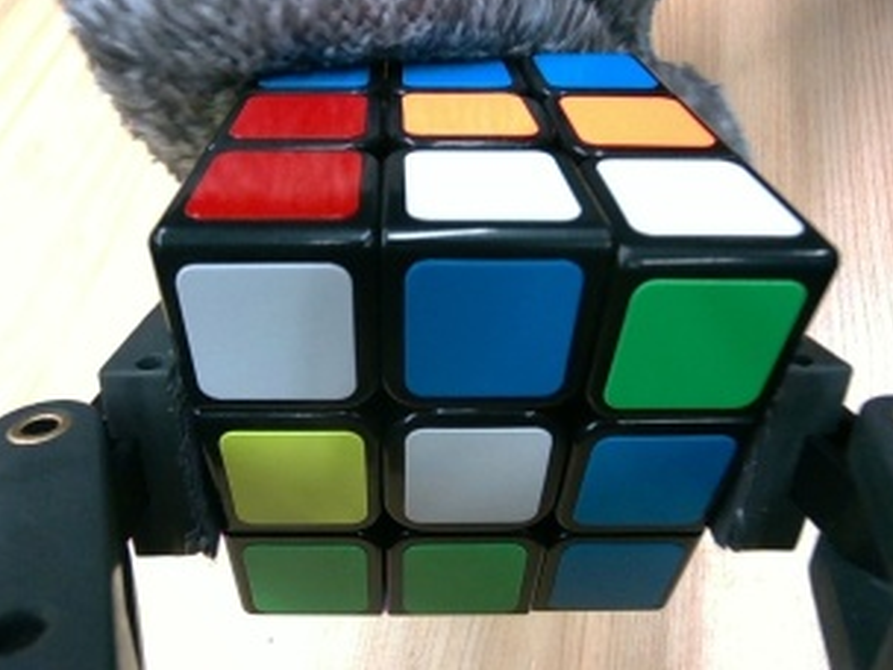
Determine the physical width of the multicoloured plastic puzzle cube. Reply in plain English.
About 6.5 cm.
Give me the range from the camera to the multicoloured plastic puzzle cube. Reply in plain English.
Maybe 6.7 cm.
